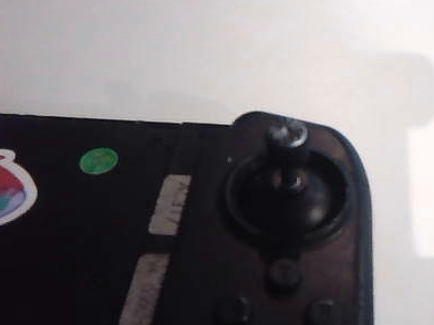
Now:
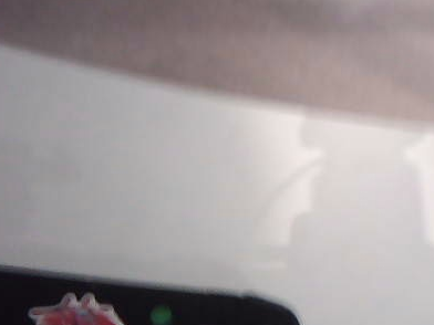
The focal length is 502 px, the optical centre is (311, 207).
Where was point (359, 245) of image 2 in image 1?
[395, 77]
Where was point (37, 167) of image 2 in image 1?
out of view
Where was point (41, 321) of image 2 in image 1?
out of view
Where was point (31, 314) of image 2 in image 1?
out of view
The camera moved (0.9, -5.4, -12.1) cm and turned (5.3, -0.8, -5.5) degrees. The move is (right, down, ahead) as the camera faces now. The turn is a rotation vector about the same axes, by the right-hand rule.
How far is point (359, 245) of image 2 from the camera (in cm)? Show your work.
In image 1: (395, 77)
Lens distortion: small
With the camera's turn undone = (395, 77) rotated by (-5.3, 0.8, 5.5) degrees = (410, 134)
Shift in y = 134 - 245 = -111 px
Pixels from centre = 134 - 207 = -73 px
Depth = (focal length * move down - pixels from centre * move ahead) / shift = (502 * (-5.4) - (-73) * (-12.1)) / (-111) = (-2710.8 - 883.3) / (-111) = -3594.1 / (-111) = 32.4 cm
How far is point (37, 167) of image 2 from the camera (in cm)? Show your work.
In image 1: out of view, so can't triangulate
Estimated depth: about 33.7 cm
